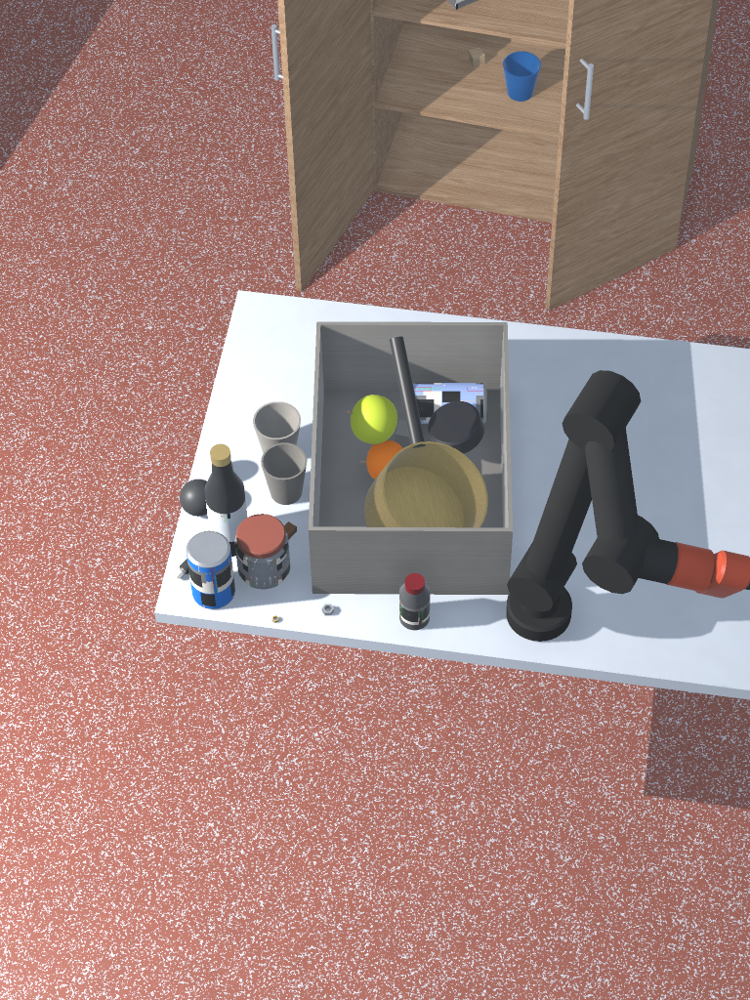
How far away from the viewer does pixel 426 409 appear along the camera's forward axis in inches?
137.18

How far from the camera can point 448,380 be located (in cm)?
355.2

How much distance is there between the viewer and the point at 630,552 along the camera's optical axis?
2.872m

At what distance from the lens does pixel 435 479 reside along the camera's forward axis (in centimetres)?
342.2

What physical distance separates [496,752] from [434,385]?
35.35 inches

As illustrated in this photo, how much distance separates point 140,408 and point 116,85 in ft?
3.182

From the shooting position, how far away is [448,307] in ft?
15.533

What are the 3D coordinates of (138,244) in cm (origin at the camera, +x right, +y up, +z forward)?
(-52.4, 56.5, 485.1)

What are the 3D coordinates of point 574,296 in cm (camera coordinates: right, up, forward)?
(43.2, 44.0, 473.6)

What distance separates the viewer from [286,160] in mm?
4995

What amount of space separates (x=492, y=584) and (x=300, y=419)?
16.19 inches

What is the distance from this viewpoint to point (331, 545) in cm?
324.6

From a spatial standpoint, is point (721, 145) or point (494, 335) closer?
point (494, 335)

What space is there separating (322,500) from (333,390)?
0.723 feet

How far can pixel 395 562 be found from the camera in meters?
3.279

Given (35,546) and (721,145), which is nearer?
(35,546)

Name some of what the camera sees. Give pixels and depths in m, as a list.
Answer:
- cup (284,472): 3.463 m
- can (457,426): 3.429 m

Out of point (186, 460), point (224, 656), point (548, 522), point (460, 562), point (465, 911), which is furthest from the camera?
point (186, 460)
